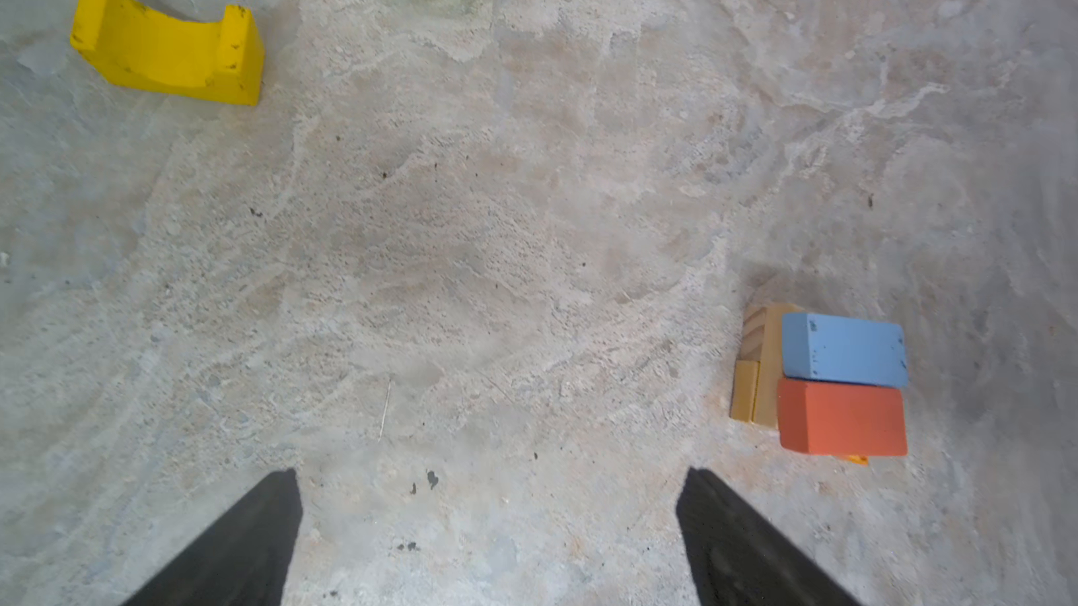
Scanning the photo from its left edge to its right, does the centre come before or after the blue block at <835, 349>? before
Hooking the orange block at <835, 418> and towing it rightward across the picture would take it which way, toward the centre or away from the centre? away from the centre
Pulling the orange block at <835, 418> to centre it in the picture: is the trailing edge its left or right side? right
